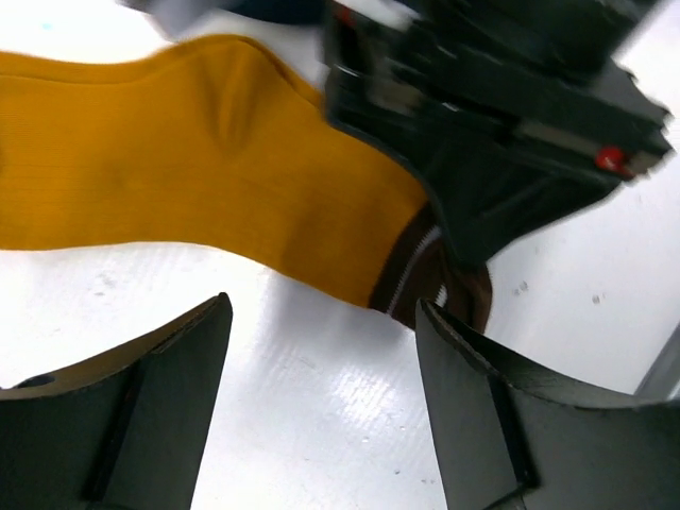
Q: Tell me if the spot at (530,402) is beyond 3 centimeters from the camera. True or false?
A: true
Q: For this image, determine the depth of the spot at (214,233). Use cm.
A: The depth is 20.9 centimeters.
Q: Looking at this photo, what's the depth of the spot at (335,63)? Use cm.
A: Somewhere near 10.2 centimeters.
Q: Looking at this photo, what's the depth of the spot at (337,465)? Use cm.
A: Its depth is about 22.4 centimeters.
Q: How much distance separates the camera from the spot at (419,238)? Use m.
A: About 0.206 meters from the camera.
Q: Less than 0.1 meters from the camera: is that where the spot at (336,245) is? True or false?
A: false
